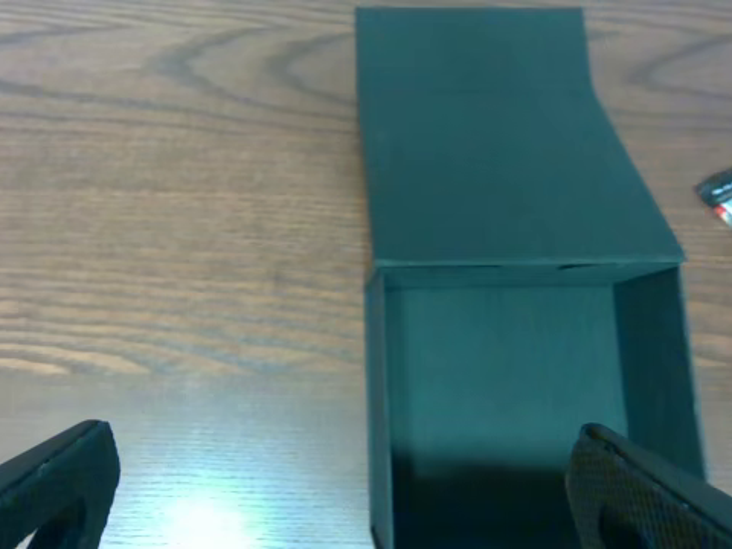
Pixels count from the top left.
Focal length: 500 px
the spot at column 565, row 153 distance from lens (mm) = 382
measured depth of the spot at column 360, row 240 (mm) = 393
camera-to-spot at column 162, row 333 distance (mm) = 369
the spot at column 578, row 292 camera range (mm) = 399
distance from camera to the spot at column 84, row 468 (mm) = 83
